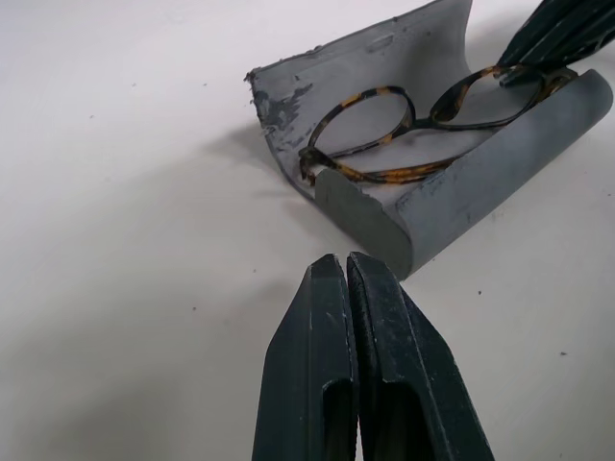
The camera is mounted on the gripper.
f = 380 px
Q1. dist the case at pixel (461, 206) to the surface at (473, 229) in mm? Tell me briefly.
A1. Roughly 42mm in a straight line.

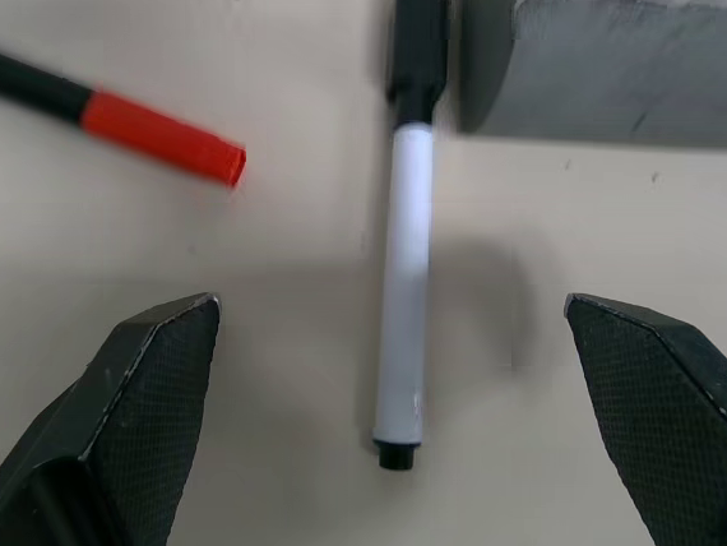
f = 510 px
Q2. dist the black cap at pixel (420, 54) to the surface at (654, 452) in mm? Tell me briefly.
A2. Roughly 96mm in a straight line.

